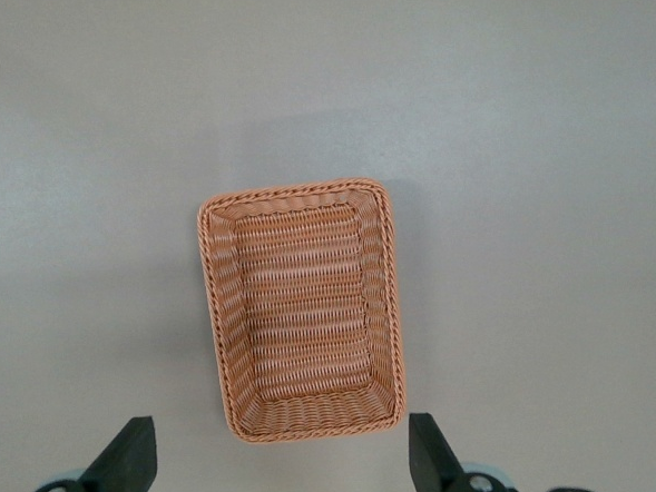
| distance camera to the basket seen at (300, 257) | 59.6 centimeters |
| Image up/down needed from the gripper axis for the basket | up |
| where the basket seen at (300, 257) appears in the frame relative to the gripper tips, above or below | above |
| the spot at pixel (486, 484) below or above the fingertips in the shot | below |
